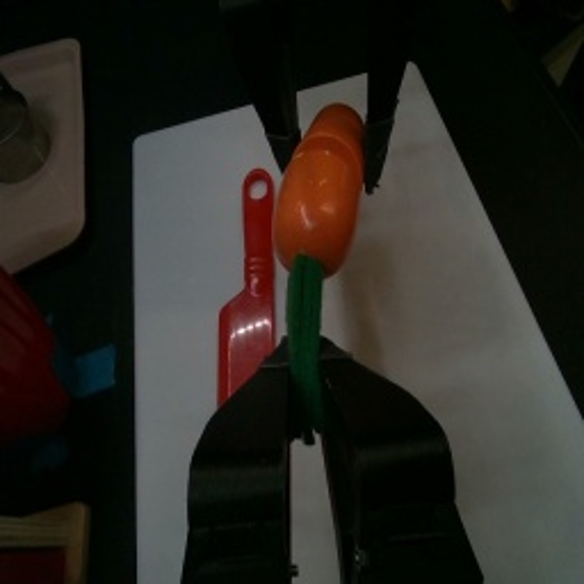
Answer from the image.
Operator: What is the Euclidean distance between pixel (231, 222) and pixel (60, 28) in mm?
Robot: 307
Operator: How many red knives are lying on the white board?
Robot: One
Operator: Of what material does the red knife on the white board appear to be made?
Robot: Plastic
Operator: Distance from camera to the white board located at (491, 297): does it exceed 600 millimetres? Write 1 for yes and 0 for no.
Robot: 0
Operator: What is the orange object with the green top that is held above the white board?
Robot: It appears to be a toy carrot.
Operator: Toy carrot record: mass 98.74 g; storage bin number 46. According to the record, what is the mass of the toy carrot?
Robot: The recorded mass of the toy carrot is 98.74 g.
Operator: Pixel (126, 290) is how far from the camera in mm?
Robot: 274
